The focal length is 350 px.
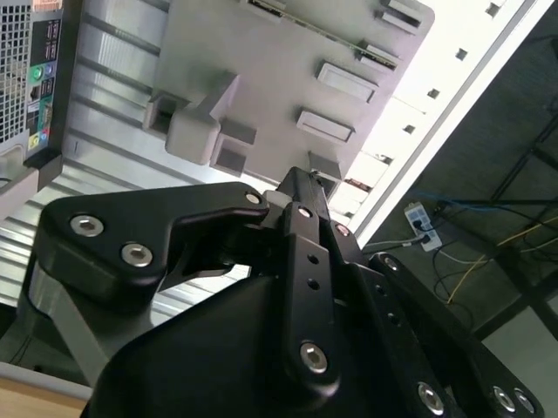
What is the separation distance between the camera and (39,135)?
0.34 meters

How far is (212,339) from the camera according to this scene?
66mm

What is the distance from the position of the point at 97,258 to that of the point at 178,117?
0.524 ft

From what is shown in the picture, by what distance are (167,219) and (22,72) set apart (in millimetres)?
285

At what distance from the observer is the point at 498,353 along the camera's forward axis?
1.61 meters

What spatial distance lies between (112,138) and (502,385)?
392 mm

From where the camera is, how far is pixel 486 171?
1.26 meters

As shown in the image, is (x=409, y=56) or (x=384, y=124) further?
(x=384, y=124)

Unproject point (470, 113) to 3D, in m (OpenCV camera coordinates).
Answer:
(0.651, -0.316, 1.156)

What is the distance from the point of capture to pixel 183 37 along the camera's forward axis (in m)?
0.31

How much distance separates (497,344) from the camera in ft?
5.36

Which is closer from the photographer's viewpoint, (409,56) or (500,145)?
(409,56)

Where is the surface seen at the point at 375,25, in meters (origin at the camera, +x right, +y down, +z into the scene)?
(0.085, -0.159, 0.299)

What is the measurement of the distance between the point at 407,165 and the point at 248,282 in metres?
0.34

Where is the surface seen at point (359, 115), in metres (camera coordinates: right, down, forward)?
(0.081, -0.091, 0.341)

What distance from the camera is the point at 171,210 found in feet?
0.29

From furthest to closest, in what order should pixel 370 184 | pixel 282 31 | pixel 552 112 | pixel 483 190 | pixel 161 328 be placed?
1. pixel 483 190
2. pixel 552 112
3. pixel 370 184
4. pixel 282 31
5. pixel 161 328

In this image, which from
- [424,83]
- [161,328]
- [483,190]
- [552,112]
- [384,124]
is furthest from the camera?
[483,190]

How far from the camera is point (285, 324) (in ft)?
0.22

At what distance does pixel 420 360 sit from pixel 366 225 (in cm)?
35.6

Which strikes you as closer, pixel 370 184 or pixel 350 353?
pixel 350 353

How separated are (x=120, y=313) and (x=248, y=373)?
0.096ft

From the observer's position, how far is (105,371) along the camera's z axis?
0.05 m
